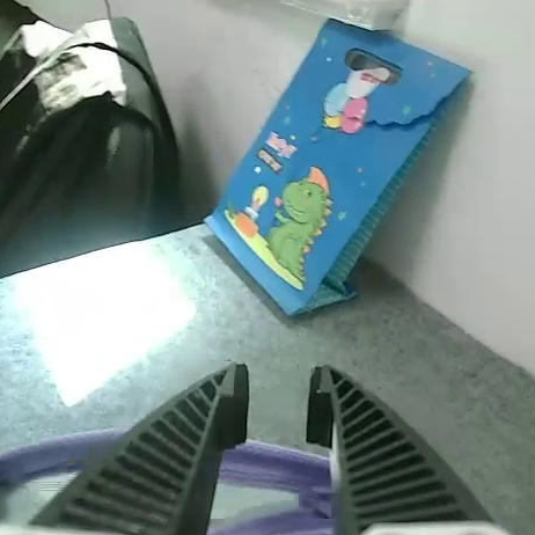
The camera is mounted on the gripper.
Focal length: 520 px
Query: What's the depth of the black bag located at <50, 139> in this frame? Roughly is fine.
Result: It's roughly 69 cm from the lens.
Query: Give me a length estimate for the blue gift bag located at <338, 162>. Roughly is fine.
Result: Best guess, 27 cm.
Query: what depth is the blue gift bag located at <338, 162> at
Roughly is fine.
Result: I'd estimate 50 cm.
